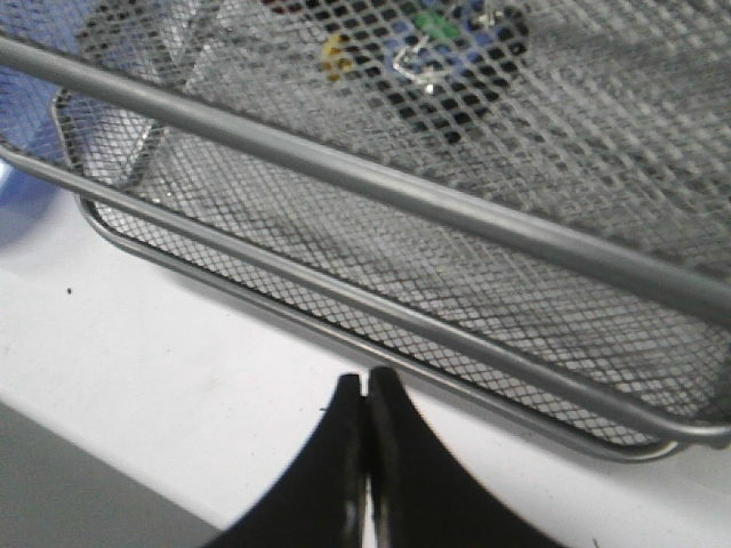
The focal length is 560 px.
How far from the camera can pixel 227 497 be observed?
0.762 ft

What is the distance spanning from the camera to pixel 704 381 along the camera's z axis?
17.8 cm

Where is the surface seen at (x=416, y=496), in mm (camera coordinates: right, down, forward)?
(7, 29, 70)

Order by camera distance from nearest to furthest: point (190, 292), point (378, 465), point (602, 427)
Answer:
point (378, 465) < point (602, 427) < point (190, 292)

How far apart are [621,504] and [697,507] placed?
0.025 metres

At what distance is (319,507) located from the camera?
0.223ft

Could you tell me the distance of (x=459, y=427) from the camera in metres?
0.224

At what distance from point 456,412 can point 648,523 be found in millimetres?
76

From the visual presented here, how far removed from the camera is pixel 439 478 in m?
0.074

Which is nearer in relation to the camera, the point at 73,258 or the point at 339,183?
the point at 339,183

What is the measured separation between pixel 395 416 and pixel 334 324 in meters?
0.121

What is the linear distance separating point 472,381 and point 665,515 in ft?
0.278

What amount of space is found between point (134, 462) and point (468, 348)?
16.7 cm

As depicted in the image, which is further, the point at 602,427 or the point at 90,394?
the point at 90,394

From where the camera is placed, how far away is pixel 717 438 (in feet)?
0.485

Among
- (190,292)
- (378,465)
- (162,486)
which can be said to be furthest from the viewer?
(190,292)

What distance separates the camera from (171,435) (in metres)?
0.244

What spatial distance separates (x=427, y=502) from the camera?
68 millimetres

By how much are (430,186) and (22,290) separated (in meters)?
0.244

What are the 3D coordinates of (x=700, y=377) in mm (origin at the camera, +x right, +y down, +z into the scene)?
(107, 37, 179)

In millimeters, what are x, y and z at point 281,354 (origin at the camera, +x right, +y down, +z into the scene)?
(-35, 41, 246)

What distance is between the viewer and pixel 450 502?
0.224 ft

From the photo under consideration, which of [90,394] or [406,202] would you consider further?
[90,394]
